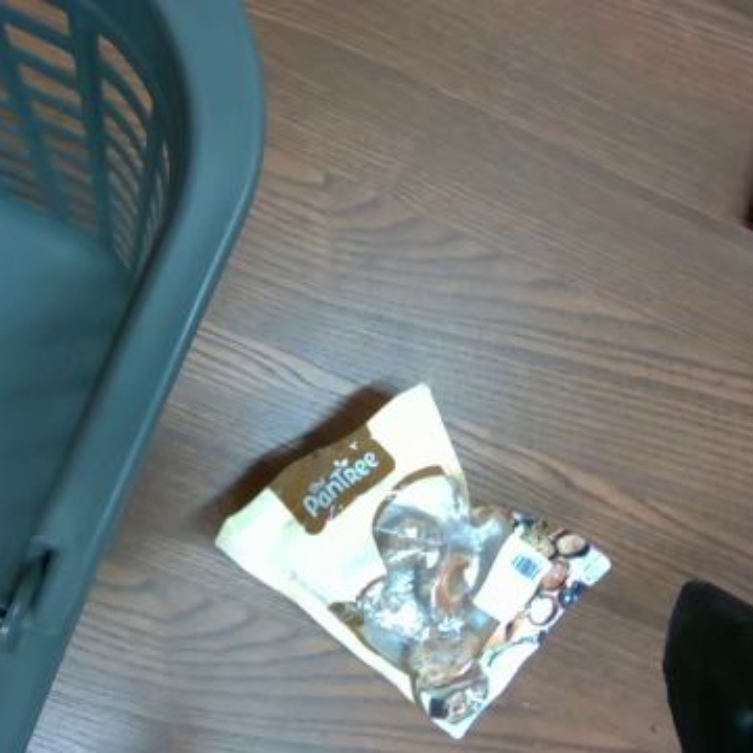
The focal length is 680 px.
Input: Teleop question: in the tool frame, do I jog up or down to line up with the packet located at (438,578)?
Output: down
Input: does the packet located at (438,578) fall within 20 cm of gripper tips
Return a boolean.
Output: false
